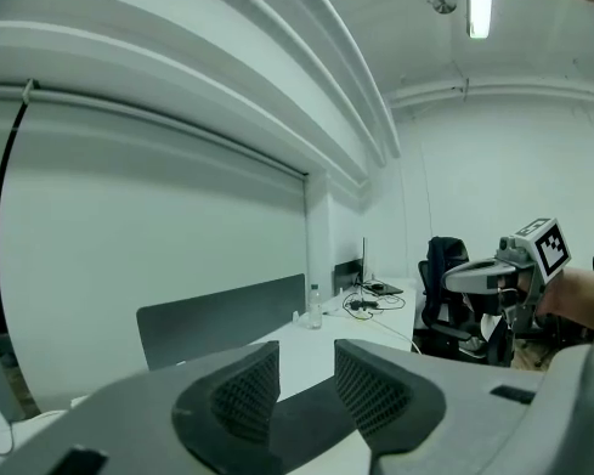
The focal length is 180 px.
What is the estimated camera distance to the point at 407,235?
6.508 feet

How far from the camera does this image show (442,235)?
1744mm

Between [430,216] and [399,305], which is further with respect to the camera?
[430,216]

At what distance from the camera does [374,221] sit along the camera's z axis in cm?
220.6

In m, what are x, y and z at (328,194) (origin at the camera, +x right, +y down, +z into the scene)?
(0.257, -0.351, 1.483)

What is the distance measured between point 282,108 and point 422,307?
7.787ft

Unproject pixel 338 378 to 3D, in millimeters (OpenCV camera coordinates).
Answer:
(26, 91, 97)

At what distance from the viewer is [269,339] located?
73.5 cm

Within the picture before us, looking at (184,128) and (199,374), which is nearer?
(199,374)

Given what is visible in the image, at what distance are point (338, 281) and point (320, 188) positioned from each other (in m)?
0.780

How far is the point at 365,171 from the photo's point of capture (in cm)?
208.4

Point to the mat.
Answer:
(310,424)

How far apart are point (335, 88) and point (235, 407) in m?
1.257

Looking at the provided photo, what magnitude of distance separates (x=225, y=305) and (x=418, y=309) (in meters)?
2.158

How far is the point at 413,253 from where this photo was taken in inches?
76.03

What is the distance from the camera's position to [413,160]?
195.3cm

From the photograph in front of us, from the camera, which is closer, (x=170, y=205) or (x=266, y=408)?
(x=266, y=408)

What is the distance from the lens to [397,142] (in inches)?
56.44
